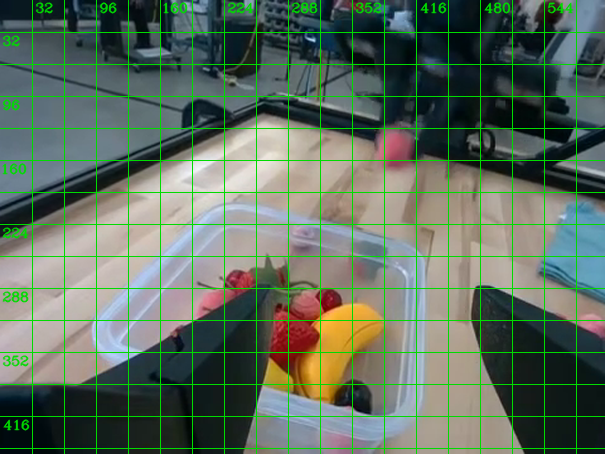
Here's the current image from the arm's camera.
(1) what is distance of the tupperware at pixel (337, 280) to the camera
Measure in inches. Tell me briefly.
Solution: Depth: 14.7 inches.
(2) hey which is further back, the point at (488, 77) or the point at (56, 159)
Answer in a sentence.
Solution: My answer is the point at (56, 159).
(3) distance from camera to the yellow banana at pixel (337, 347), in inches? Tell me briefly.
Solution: Estimated at 11.4 inches.
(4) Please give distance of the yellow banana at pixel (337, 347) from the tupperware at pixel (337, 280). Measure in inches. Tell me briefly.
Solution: 3.6 inches or so.
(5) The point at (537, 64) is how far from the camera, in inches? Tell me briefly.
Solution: Around 10.8 inches.
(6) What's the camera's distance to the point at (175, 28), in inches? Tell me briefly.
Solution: 180.2 inches, roughly.
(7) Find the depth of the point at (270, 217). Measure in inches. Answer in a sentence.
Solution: I'd estimate 14.8 inches.
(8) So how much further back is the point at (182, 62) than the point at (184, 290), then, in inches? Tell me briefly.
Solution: by 169.3 inches
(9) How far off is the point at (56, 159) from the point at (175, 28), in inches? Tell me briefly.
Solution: roughly 109.5 inches
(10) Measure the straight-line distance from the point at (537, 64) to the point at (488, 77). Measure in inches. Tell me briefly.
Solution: Approximately 1.3 inches.
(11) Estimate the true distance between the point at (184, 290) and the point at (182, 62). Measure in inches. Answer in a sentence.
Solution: I get 190.7 inches.
